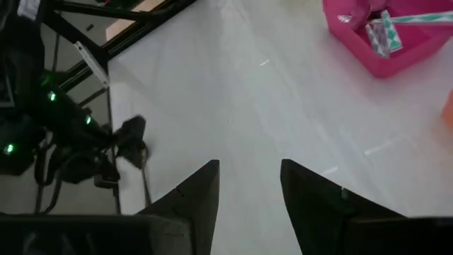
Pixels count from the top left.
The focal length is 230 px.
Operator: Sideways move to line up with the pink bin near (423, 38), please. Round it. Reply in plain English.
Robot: Close to 30 cm to the right.
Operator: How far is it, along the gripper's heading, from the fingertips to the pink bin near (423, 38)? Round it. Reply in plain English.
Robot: About 29 cm.
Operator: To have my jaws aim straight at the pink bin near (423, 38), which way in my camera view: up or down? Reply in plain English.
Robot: That's a move up.
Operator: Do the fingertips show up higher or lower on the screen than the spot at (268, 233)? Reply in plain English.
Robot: In the photo, the fingertips appear higher than the spot at (268, 233).
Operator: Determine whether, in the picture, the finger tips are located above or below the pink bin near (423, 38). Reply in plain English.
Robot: In the picture, the finger tips are below the pink bin near (423, 38).
